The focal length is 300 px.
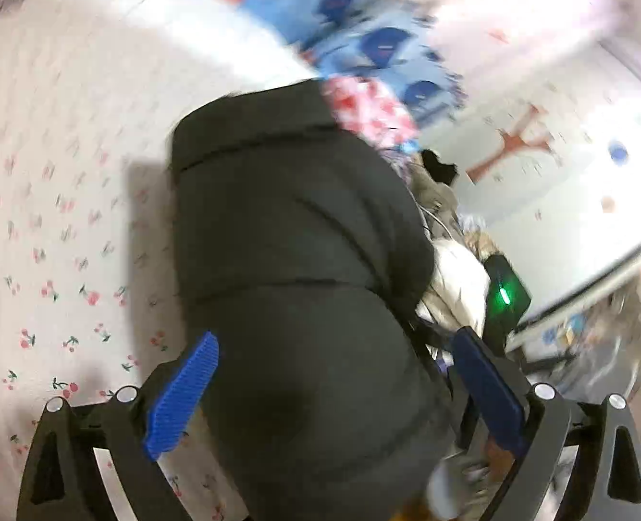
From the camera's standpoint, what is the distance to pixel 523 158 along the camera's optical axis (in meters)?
1.271

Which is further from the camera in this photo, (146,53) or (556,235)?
(556,235)

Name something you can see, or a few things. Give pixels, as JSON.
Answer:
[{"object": "sheet", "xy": [36, 227]}]

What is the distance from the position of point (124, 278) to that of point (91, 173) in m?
0.127

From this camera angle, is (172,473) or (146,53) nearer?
(172,473)

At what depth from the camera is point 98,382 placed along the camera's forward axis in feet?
0.549

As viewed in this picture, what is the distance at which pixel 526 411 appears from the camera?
0.059 meters

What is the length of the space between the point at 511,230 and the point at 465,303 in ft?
3.032

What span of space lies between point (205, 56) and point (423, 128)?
49.48 inches

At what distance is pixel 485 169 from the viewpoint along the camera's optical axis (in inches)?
55.46

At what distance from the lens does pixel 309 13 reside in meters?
0.778

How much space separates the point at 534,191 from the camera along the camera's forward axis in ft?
4.032

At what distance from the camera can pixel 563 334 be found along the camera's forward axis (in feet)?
3.599

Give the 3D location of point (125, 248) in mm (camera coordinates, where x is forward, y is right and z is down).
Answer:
(241, -189, -10)

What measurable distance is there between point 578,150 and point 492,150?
1.772ft

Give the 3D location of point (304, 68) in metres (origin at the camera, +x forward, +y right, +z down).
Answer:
(0.857, -0.063, -0.656)

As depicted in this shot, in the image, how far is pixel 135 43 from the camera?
0.358 meters

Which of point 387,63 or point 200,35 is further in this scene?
point 387,63
